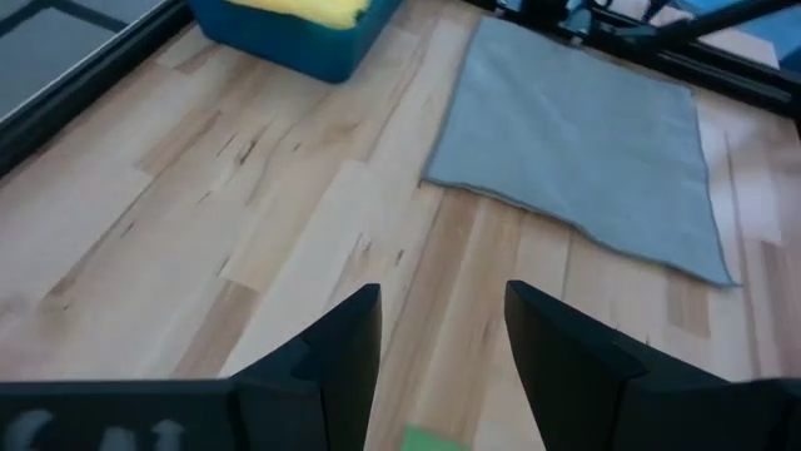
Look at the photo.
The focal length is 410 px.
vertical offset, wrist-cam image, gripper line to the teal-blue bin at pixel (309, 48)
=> Move 87 millimetres up.
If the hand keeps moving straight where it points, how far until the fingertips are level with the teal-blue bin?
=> About 333 millimetres, forward only.
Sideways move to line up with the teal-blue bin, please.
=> Probably 103 millimetres to the left.
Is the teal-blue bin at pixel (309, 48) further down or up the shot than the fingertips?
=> In the shot, the teal-blue bin at pixel (309, 48) appears further up.
